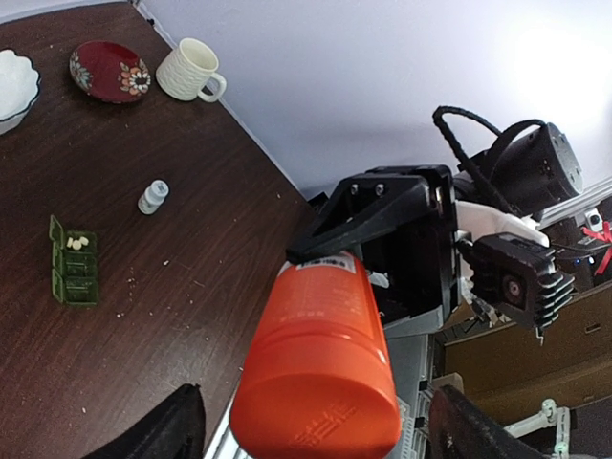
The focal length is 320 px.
> How far must you still advance to be level with the containers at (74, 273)?
Depth-wise, along the approach, the containers lie in front of the fingers by 19.3 cm.
> Can you confirm the containers lies to the right of the end effector? Reply YES or NO.
NO
